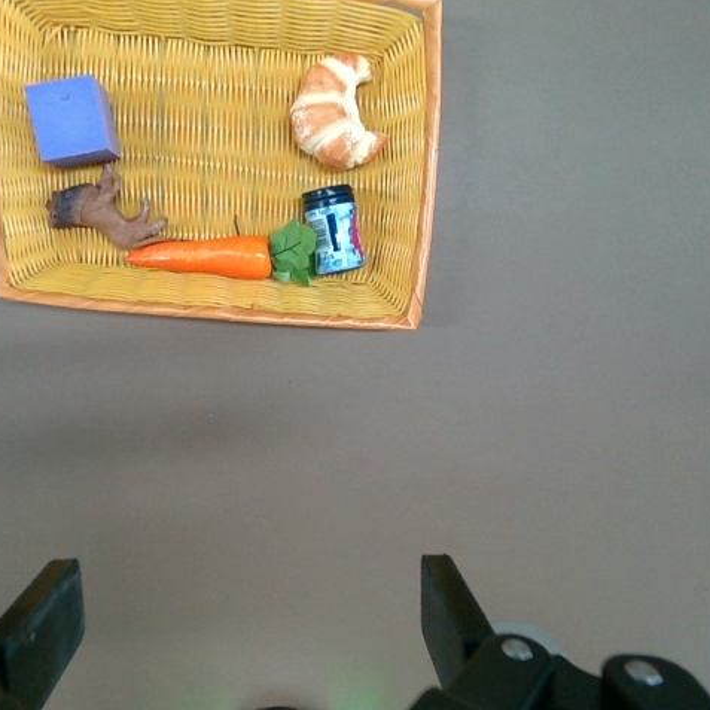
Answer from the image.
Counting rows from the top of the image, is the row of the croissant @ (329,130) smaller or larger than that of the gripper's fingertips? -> Smaller
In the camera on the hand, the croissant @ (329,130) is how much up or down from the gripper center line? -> Up 8.6 inches
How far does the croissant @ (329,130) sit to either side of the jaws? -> Right 1.9 inches
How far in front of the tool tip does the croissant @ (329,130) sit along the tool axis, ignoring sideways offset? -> 14.9 inches
